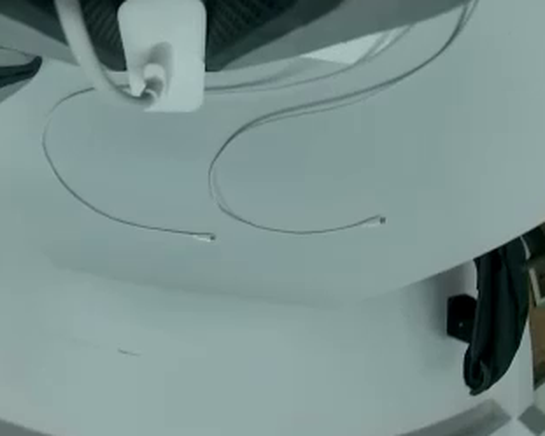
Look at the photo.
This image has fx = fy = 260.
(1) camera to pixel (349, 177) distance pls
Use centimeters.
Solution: 30.3
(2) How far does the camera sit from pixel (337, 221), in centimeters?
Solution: 39.9
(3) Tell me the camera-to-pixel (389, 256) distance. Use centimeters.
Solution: 55.0
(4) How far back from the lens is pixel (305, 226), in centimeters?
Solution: 41.0
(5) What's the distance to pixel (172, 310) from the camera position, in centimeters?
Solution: 90.9
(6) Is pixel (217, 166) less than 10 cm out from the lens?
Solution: no
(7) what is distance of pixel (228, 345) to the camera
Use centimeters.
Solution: 96.3
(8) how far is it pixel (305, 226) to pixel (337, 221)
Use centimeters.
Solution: 4.5
